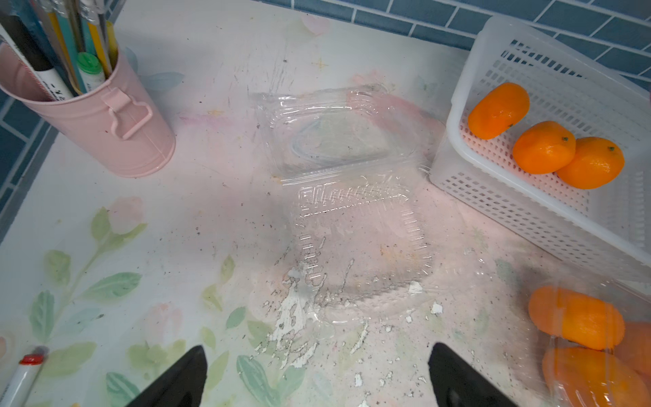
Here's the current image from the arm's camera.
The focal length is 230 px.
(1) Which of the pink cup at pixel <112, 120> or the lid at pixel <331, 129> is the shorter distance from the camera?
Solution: The pink cup.
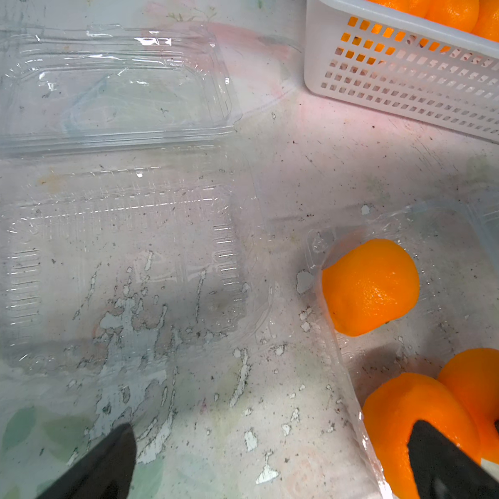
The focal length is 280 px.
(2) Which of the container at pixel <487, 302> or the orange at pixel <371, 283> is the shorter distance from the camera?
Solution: The orange.
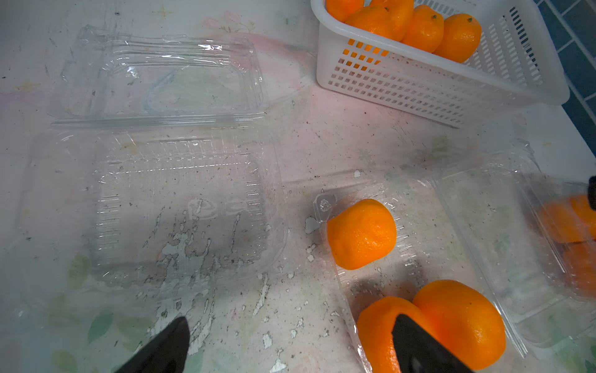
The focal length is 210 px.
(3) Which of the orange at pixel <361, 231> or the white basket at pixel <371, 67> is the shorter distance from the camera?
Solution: The orange.
